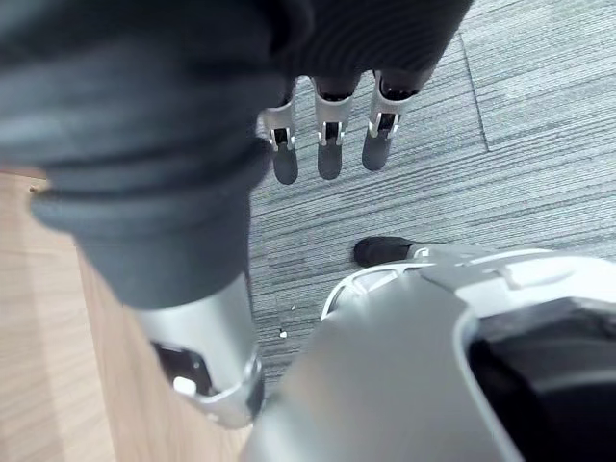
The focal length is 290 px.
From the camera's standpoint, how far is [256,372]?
7.7 cm

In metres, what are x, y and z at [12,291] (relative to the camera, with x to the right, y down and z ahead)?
(-0.563, 0.098, 0.563)

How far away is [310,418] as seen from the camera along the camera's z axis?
3.33 inches

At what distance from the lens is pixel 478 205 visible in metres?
0.517

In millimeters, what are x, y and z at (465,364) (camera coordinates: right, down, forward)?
(45, 33, 79)

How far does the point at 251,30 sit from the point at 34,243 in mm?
802

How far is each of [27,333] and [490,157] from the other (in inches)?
37.08

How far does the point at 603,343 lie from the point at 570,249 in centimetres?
53.9

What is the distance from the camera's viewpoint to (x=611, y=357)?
0.073m

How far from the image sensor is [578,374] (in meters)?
0.071

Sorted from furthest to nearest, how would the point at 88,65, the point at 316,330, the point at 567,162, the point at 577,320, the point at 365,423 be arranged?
the point at 567,162
the point at 316,330
the point at 577,320
the point at 365,423
the point at 88,65

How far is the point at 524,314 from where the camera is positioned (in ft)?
0.304

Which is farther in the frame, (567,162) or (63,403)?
(63,403)

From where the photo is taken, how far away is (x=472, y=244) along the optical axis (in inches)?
20.57

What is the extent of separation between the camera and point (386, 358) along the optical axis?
0.300 ft

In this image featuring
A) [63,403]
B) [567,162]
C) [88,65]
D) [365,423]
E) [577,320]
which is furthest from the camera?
[63,403]

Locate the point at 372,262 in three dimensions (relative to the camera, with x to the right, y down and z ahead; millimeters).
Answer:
(142, 40, 564)

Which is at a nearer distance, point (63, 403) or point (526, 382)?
point (526, 382)

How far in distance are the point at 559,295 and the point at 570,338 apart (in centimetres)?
2.3

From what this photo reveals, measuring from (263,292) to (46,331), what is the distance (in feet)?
1.512

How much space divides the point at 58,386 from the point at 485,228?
90.8cm

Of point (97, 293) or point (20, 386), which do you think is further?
point (97, 293)

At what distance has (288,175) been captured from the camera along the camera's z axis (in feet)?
0.627
